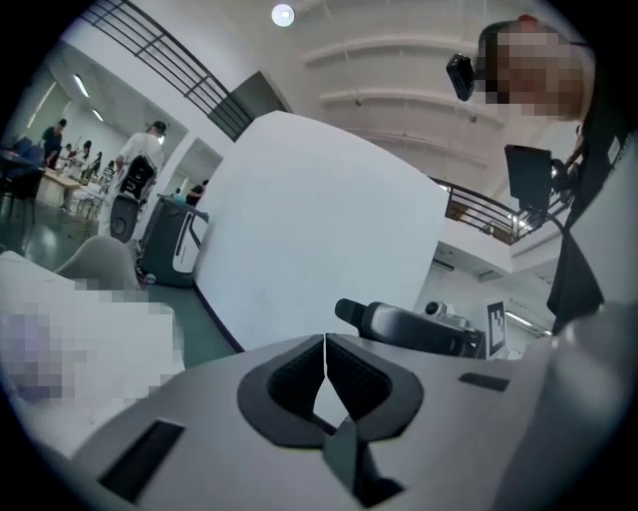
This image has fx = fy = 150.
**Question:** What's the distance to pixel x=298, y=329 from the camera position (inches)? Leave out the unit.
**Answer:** 41

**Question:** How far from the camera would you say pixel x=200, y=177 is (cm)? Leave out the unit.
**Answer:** 406

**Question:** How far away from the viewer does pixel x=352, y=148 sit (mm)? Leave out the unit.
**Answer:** 1265

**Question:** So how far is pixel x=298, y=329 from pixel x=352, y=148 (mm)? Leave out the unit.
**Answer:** 1690

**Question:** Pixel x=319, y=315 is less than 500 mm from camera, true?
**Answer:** No.

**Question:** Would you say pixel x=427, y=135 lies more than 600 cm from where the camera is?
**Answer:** No.

